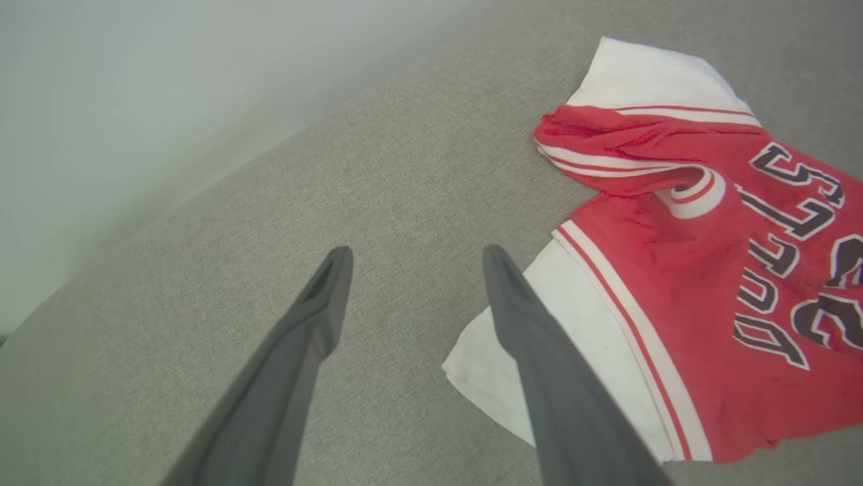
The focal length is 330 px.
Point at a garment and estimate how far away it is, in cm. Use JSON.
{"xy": [711, 244], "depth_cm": 19.9}
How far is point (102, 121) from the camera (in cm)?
36.4
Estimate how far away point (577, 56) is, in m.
0.309
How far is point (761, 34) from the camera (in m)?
0.294
